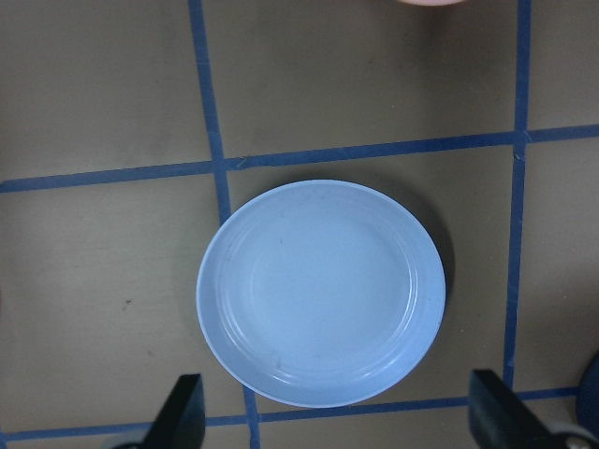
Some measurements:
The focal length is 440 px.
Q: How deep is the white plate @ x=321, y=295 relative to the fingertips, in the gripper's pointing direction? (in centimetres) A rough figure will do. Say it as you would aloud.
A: twenty-one centimetres
